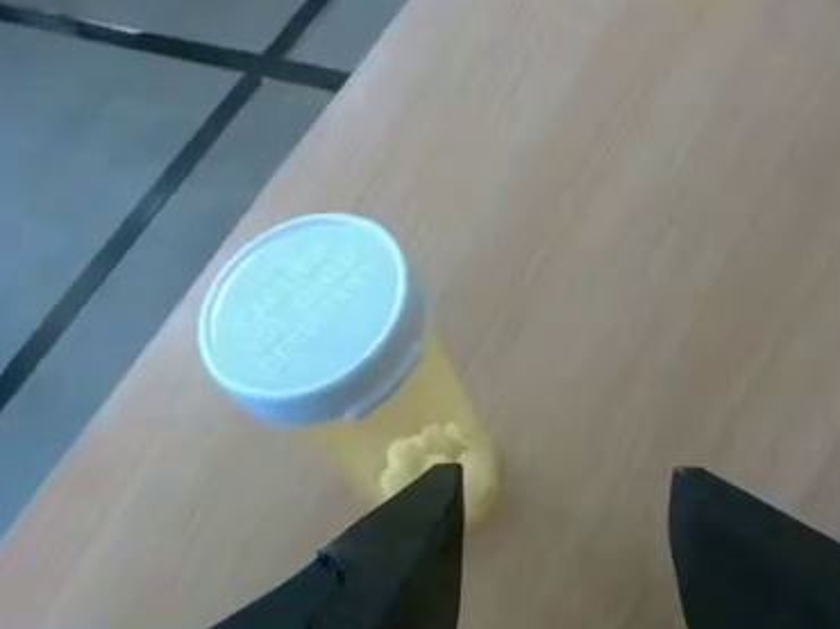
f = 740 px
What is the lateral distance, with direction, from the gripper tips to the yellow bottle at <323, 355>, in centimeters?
Left: 3.1 cm
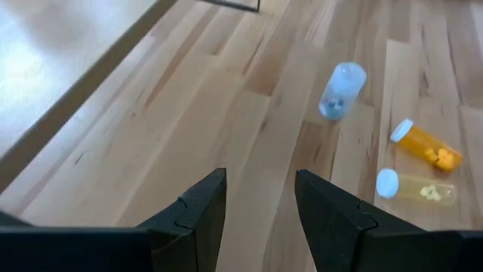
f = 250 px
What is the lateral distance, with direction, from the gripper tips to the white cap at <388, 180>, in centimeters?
Right: 12.7 cm
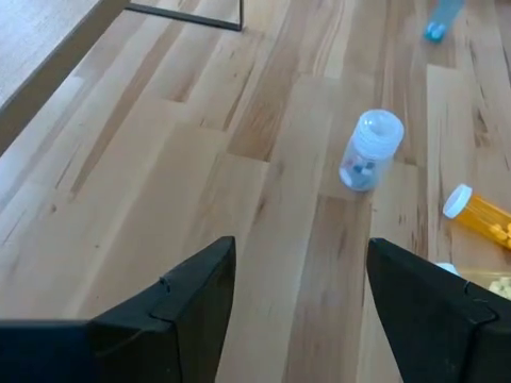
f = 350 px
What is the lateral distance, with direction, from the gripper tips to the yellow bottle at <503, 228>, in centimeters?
Right: 15.7 cm
